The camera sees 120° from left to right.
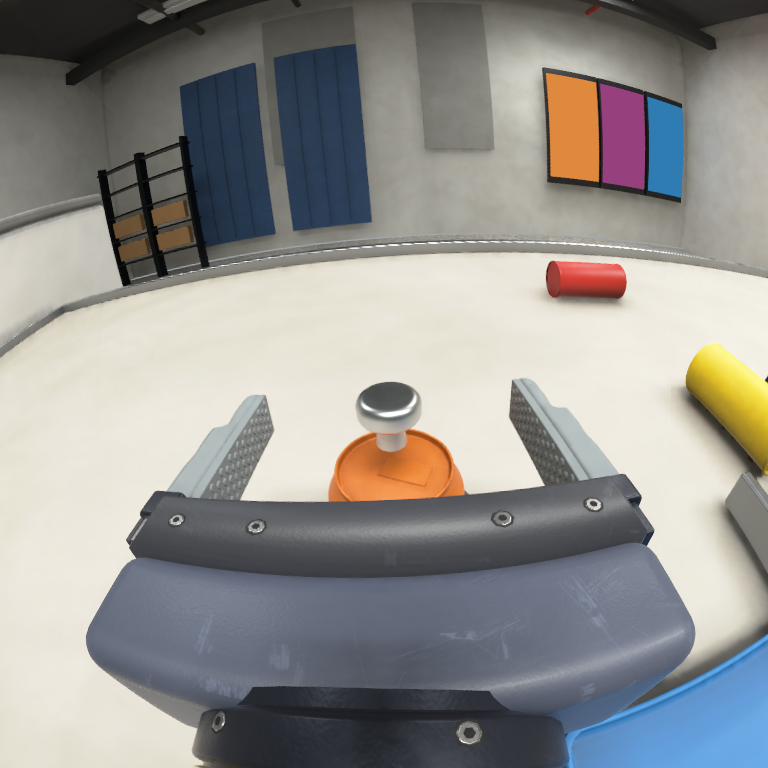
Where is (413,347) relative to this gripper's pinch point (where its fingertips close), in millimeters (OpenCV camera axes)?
(32, -52, 256)

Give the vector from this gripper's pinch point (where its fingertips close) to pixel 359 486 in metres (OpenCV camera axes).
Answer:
(-0.014, 0.038, 0.003)

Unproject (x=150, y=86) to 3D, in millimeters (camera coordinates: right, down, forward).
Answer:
(-4481, -5710, 4327)

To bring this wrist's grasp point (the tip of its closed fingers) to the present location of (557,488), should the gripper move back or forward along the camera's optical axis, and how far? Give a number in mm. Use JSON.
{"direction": "back", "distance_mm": 91}

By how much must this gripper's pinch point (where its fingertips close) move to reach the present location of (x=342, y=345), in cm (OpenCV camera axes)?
(-5.2, -5.7, 27.6)

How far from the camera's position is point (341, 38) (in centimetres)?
414.5

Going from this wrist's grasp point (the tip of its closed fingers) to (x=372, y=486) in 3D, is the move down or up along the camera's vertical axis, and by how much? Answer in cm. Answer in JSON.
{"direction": "down", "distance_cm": 3.8}

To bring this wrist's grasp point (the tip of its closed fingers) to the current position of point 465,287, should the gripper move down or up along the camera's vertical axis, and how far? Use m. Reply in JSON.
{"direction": "up", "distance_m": 0.176}

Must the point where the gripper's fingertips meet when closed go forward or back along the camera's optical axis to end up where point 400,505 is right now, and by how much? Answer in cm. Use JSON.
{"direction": "back", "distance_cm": 9.0}

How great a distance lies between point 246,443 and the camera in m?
0.14

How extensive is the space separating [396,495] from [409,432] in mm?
44

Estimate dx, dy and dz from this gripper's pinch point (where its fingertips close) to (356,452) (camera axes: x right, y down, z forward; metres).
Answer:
(-0.016, 0.025, 0.023)

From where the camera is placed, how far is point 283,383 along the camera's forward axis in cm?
37.3

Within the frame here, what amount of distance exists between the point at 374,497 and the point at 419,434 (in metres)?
0.05

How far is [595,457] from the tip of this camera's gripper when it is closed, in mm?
92

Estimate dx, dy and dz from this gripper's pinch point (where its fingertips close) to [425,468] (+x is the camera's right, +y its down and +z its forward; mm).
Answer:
(18, 30, 8)

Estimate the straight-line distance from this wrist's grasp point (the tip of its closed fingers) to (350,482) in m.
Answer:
0.04

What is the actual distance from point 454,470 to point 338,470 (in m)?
0.06

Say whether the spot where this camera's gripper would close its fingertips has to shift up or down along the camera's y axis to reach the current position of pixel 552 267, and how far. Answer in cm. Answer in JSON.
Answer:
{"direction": "up", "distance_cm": 20.1}

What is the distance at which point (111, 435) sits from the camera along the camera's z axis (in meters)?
0.31
